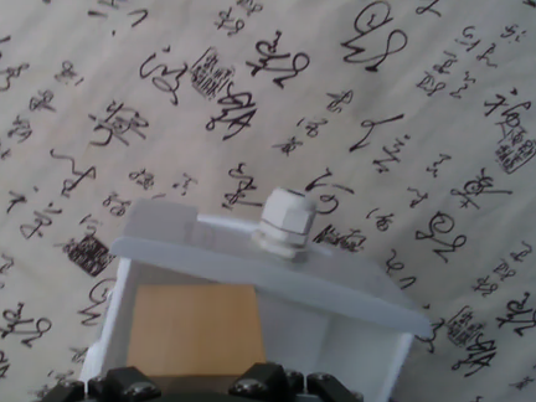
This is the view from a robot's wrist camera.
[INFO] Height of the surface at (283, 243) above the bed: 15.9 centimetres
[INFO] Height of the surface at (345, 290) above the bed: 17.3 centimetres
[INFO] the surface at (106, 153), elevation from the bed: 0.0 centimetres
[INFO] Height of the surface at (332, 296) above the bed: 17.5 centimetres
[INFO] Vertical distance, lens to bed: 42.6 centimetres
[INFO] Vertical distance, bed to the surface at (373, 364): 15.8 centimetres
